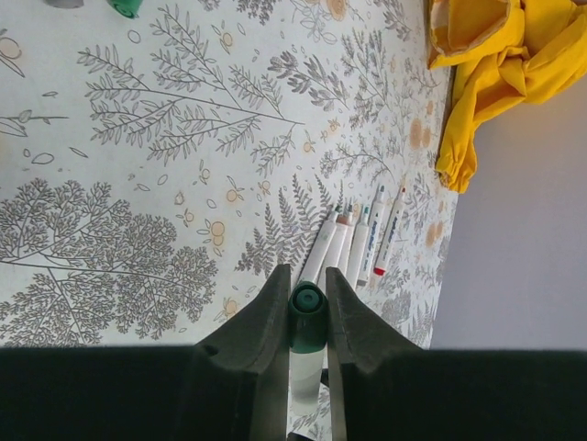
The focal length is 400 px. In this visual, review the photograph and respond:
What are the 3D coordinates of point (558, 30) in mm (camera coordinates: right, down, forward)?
(385, -276, 548)

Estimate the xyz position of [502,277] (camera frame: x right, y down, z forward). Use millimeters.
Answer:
(373, 102, 678)

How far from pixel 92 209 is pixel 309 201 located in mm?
181

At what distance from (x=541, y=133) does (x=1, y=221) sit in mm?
753

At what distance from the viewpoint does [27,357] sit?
0.03 m

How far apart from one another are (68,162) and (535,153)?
0.71m

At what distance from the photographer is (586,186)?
612 millimetres

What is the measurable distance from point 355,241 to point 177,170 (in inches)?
8.78

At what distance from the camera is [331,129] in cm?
34.6

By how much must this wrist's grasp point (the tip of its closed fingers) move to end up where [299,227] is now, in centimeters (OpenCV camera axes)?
(-0.2, -1.5, 18.4)

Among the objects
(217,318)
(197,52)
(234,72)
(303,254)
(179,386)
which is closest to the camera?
(179,386)

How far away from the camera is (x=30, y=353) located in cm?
3.5

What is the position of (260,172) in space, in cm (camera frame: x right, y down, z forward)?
(-2.3, -3.4, 28.5)

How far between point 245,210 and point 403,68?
0.28 m

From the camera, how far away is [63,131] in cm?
18.2

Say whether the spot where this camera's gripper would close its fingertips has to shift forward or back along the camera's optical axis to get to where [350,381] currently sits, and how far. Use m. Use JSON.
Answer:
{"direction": "back", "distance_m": 0.098}

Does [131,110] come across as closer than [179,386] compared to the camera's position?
No

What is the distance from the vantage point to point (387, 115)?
0.43 m

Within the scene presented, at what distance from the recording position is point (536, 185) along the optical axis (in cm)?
65.6

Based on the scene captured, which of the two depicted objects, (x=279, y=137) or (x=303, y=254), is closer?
(x=279, y=137)

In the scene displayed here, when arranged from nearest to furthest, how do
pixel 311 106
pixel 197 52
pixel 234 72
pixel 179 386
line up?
1. pixel 179 386
2. pixel 197 52
3. pixel 234 72
4. pixel 311 106

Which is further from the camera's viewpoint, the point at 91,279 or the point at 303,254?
the point at 303,254

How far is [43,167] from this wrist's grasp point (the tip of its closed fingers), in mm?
127

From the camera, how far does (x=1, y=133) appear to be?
16.5 cm

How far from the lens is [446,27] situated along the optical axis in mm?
464

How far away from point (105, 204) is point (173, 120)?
59 millimetres

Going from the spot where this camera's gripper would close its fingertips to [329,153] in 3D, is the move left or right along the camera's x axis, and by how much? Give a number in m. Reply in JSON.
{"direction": "right", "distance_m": 0.026}
